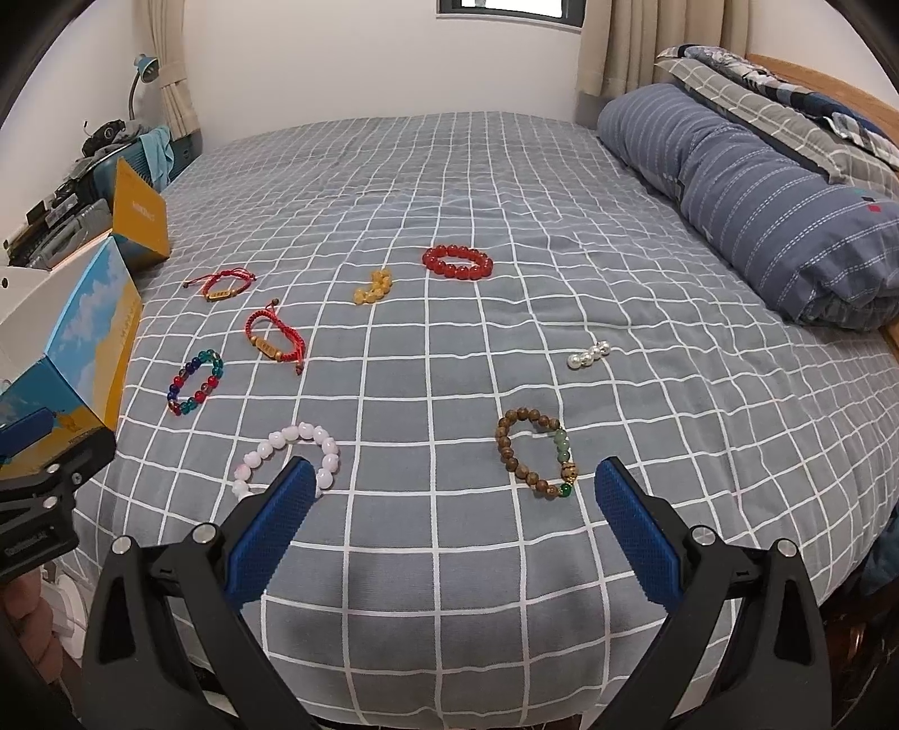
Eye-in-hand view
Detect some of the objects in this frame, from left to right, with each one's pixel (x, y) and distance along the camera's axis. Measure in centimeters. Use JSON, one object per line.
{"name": "multicolored bead bracelet", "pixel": [192, 403], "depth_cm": 23.5}
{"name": "pearl hair clip", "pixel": [276, 440], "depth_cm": 21.3}
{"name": "red braided bracelet", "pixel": [297, 356], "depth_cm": 26.6}
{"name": "red bead bracelet", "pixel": [432, 258], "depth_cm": 36.9}
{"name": "multicolored bead bracelet", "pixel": [569, 469], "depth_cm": 21.0}
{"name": "pearl hair clip", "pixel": [576, 361], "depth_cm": 27.0}

